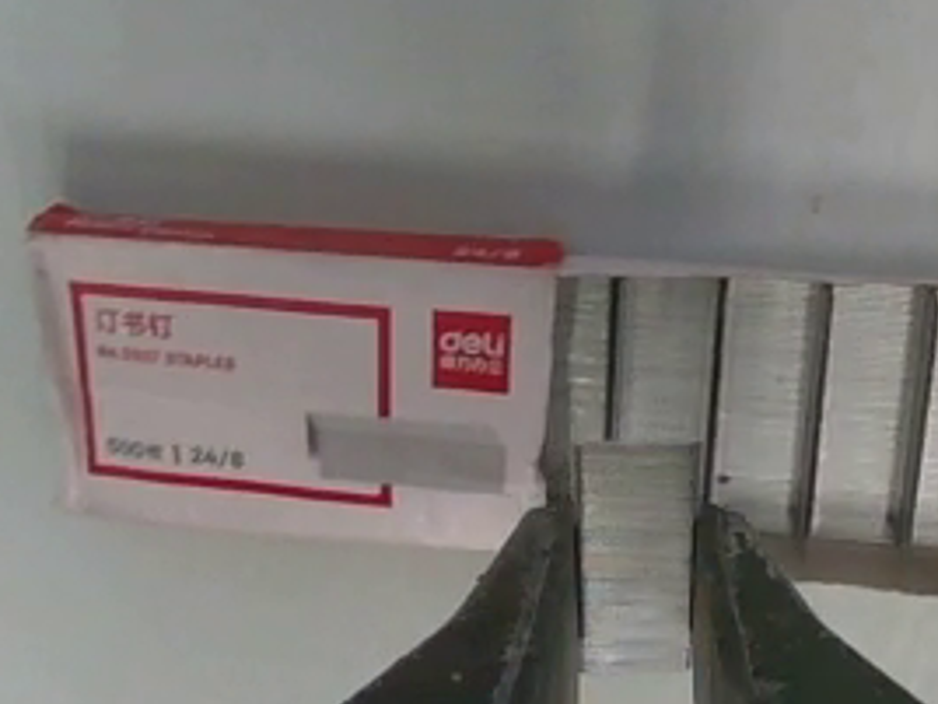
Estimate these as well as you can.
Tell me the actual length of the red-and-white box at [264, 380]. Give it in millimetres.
I'd put the red-and-white box at [264, 380] at 65 millimetres.
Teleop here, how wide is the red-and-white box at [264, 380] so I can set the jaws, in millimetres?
It's about 39 millimetres across.
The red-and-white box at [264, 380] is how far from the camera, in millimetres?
Looks like 172 millimetres.
